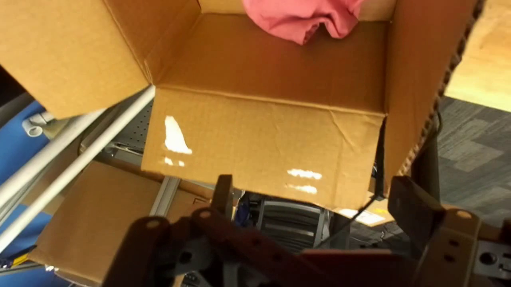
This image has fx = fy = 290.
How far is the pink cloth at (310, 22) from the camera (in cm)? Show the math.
Physical size ≈ 13.1 cm
Edges: (254, 22), (356, 22)
Size in pixels = 356 - 254 = 102 px
Distance = focal length × physical size / size in pixels = 290 × 13.1 / 102 = 37.2 cm
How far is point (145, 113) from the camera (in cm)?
104.1
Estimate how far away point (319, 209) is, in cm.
209.3
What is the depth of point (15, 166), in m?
0.970
